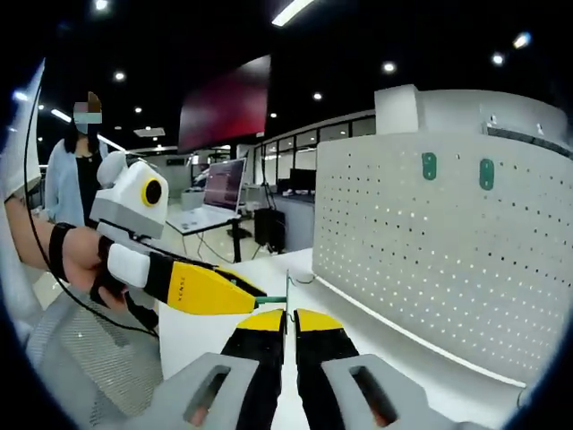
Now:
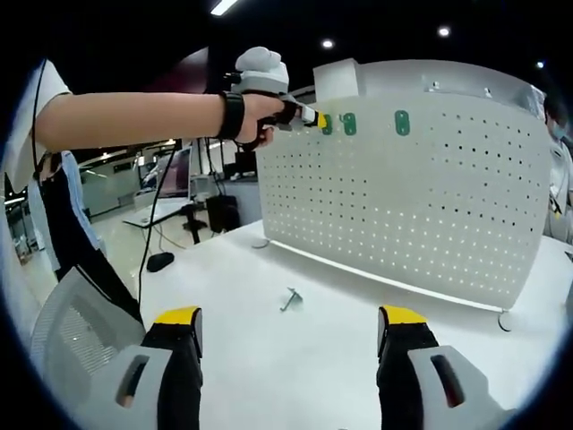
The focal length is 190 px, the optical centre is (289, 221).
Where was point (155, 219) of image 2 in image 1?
[197, 227]
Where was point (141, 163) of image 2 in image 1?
[194, 162]
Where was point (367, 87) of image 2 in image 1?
[427, 117]
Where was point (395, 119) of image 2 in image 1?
[479, 169]
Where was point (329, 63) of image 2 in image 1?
[390, 87]
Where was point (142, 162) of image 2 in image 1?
[196, 161]
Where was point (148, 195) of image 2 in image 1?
[196, 195]
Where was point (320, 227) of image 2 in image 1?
[376, 277]
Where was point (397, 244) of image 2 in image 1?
[452, 311]
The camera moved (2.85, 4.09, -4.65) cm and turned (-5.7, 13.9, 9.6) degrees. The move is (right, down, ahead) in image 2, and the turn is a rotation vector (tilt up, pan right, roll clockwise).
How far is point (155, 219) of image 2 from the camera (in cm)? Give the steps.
Same point in image 1: (197, 227)
Lens distortion: too large to triangulate
Depth by eye ≈ 59.4 cm
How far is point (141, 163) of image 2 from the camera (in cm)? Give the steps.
Same point in image 1: (194, 162)
Lens distortion: too large to triangulate
Depth by eye ≈ 442.4 cm
